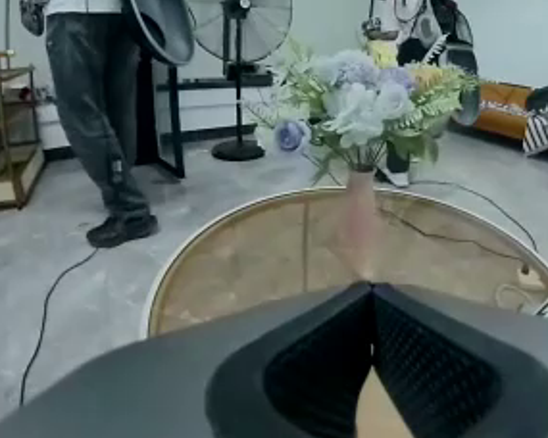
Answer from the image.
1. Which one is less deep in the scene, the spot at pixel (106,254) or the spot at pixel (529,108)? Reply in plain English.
The spot at pixel (106,254), it seems.
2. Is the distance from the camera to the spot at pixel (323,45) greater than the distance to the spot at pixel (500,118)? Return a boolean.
true
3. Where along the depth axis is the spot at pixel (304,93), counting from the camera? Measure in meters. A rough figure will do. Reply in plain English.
It's 0.3 m away.
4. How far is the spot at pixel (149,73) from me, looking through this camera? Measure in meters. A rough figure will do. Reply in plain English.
Approximately 1.7 m.
